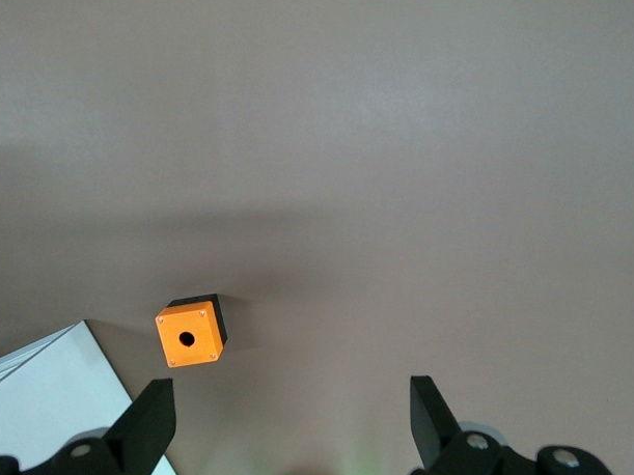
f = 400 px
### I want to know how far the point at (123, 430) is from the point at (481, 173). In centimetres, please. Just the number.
54

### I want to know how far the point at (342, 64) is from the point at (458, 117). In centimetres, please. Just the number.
17

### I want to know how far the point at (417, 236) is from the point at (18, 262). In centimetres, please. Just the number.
59

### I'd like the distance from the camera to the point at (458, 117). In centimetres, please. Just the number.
54

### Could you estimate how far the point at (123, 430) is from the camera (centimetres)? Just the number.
12

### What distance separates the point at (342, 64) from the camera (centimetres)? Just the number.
53

